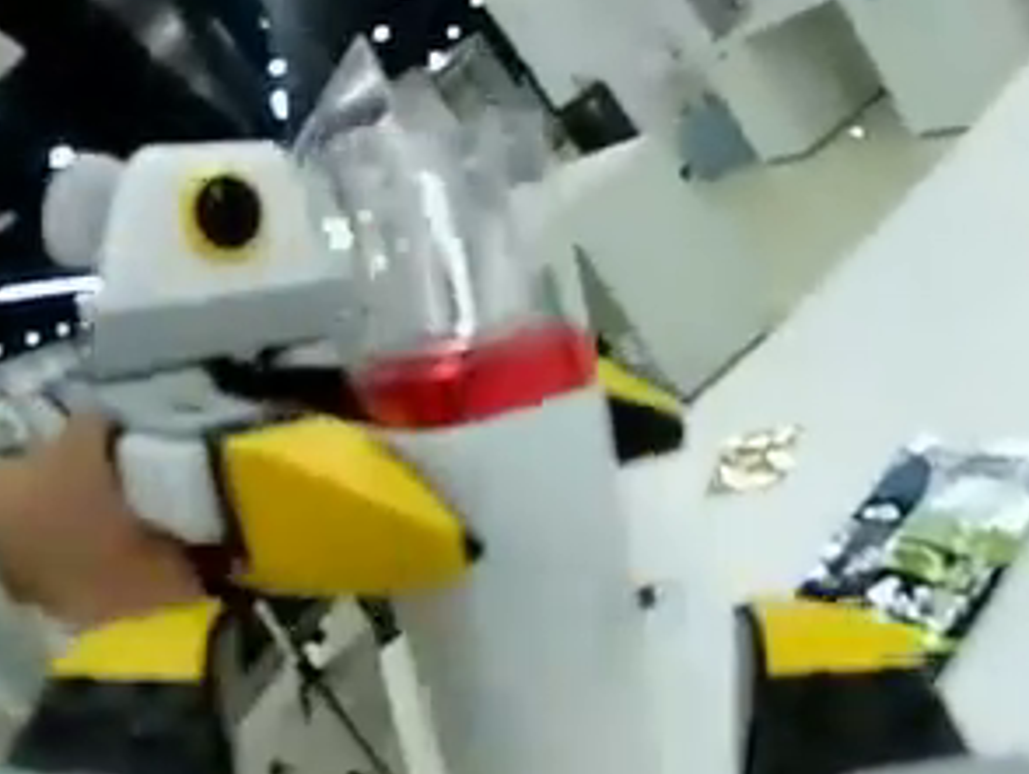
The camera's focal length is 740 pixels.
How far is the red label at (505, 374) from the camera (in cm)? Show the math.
Actual size ≈ 3.8 cm
Edge pixels: (361, 400), (592, 359)
Size in the image = √((592 − 361)² + (400 − 359)²) = 235 px
Depth = focal length × actual size / size in the image = 740 × 3.8 / 235 = 12.0 cm
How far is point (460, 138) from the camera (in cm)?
11.9
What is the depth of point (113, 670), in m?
0.08
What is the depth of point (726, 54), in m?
3.55
